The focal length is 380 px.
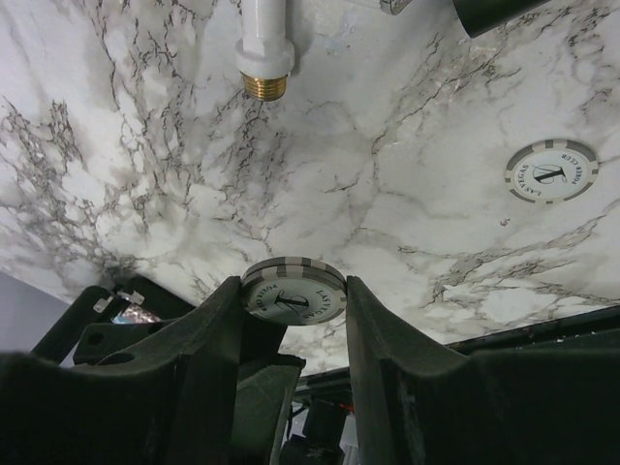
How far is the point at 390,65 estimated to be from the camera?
0.570ft

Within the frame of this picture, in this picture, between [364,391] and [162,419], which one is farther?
[364,391]

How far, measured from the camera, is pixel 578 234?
21.6 centimetres

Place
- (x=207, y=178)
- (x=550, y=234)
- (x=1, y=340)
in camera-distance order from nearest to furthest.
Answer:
(x=550, y=234)
(x=207, y=178)
(x=1, y=340)

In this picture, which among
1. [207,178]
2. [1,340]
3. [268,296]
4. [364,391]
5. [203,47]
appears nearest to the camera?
[364,391]

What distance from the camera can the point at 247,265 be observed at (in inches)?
14.39

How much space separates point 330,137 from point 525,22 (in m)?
0.104

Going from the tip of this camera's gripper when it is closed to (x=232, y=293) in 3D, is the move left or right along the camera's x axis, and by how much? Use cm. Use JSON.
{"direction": "left", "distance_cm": 2.0}

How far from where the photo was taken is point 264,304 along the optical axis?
0.476 ft

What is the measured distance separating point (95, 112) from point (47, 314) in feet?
2.032

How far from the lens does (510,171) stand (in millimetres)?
196

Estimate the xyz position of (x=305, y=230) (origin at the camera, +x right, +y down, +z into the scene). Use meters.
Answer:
(-0.005, -0.003, 0.293)

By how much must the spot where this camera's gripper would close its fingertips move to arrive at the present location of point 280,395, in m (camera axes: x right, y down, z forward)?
(-0.006, 0.041, -0.006)

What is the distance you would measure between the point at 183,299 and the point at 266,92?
0.373 m

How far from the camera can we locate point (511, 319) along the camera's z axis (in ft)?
0.987

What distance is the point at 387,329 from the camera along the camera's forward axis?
90 millimetres

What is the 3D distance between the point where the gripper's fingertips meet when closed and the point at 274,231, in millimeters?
160

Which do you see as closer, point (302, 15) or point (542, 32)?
point (542, 32)

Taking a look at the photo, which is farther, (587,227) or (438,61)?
(587,227)

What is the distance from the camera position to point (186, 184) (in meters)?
0.294

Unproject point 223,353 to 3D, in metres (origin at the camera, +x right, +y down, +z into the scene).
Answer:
(-0.024, 0.031, 0.100)

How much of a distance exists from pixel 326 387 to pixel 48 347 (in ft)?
1.195

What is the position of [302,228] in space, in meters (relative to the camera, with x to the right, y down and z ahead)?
(-0.008, -0.005, 0.292)

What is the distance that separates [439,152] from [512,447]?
7.44 inches

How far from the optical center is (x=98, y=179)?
32.9 cm

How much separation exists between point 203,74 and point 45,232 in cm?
37.4

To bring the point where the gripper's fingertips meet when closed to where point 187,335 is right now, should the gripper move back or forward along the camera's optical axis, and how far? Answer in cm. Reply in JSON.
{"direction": "back", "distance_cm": 6.1}
